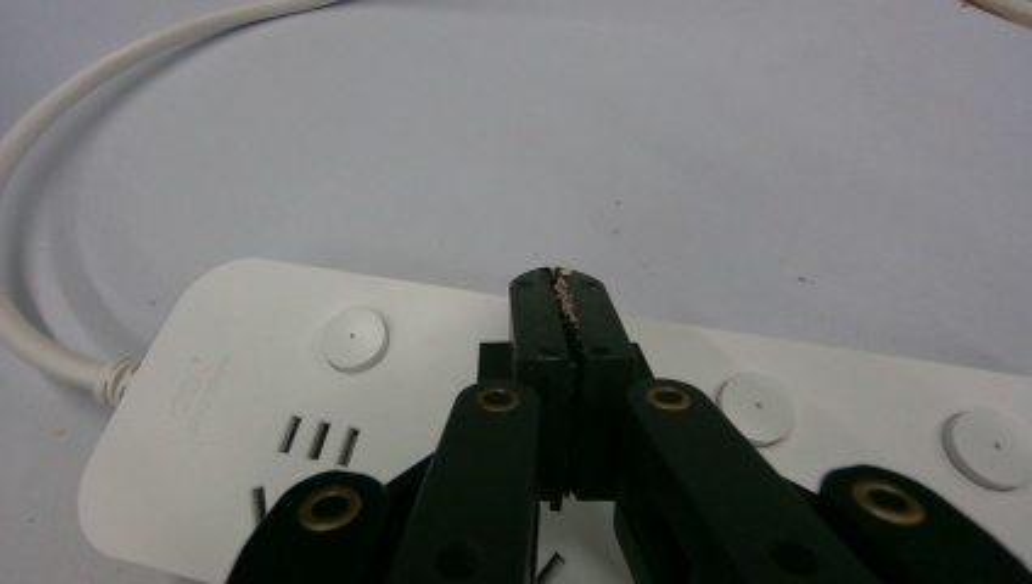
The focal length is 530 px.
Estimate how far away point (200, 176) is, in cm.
18.4
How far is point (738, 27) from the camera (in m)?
0.21
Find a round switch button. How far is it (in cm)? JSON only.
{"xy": [356, 337], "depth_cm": 11.4}
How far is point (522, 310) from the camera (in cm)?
8.9
